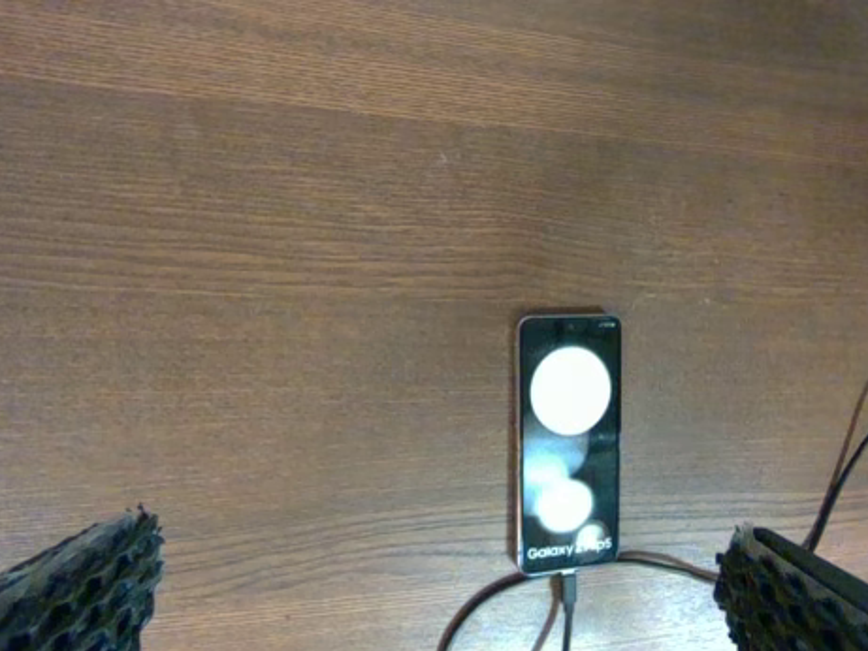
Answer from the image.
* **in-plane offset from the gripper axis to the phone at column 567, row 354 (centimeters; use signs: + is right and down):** [7, 10]
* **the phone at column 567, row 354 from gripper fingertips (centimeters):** 30
